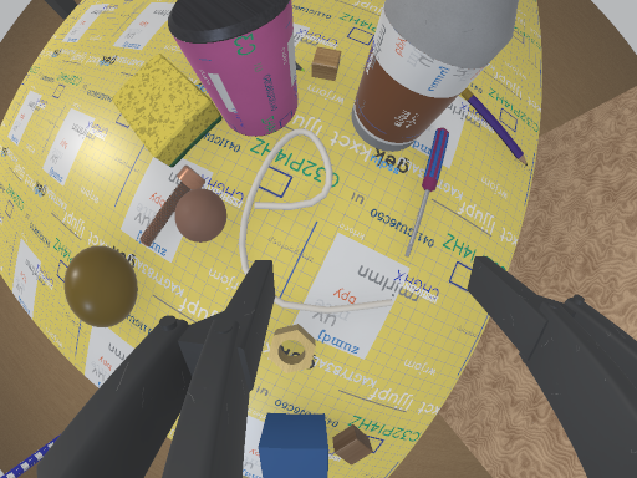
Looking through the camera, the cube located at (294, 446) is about 15.4 centimeters away.
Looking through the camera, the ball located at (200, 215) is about 16.8 centimeters away.
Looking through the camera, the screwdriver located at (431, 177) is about 20.1 centimeters away.
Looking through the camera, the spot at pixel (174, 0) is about 21.6 centimeters away.
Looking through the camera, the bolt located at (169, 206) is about 19.0 centimeters away.
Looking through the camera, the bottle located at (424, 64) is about 10.1 centimeters away.
